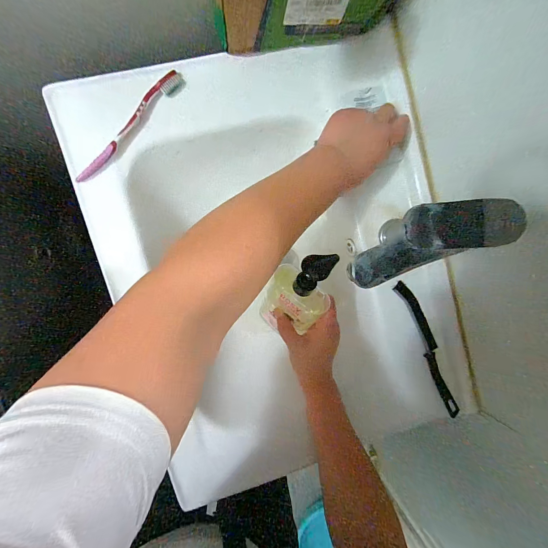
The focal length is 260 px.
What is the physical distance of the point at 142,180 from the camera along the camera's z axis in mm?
365

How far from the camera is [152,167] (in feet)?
1.202

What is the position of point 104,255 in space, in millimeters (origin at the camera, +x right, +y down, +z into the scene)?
(-224, -25, 348)

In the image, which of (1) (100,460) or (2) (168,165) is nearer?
(1) (100,460)

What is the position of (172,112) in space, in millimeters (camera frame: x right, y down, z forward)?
(-137, -218, 356)

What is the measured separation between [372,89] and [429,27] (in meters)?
0.083

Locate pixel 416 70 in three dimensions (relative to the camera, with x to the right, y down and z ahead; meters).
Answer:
(0.191, -0.274, 0.353)

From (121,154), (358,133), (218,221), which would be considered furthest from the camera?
(121,154)

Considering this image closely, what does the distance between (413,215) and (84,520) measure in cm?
27.2

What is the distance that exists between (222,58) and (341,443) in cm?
54.1

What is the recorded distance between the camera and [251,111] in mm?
387

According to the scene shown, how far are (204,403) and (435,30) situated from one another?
58.1cm

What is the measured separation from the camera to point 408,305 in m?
0.413

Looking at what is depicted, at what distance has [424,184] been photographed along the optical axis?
378mm

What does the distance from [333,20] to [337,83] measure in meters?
0.067

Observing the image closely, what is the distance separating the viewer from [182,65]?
0.341m

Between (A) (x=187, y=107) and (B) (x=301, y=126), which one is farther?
(B) (x=301, y=126)

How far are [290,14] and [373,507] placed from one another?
23.68 inches

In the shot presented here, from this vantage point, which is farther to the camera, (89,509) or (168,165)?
(168,165)

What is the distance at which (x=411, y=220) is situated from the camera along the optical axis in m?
0.224

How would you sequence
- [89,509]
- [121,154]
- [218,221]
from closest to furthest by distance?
[89,509] → [218,221] → [121,154]

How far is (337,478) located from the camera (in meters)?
0.349

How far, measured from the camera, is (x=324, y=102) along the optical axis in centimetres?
38.6
